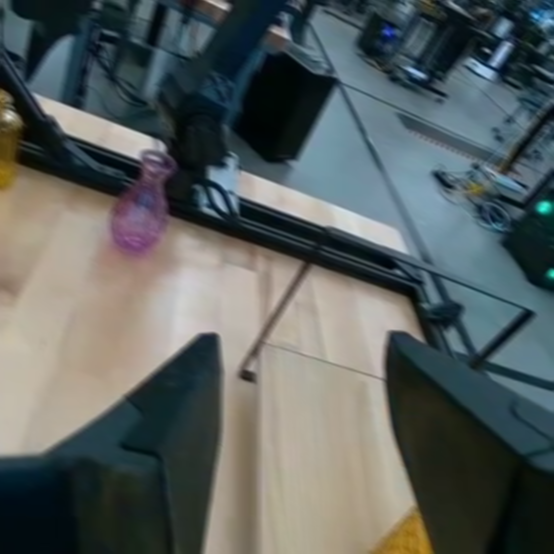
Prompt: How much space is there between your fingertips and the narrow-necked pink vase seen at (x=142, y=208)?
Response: About 44.7 centimetres.

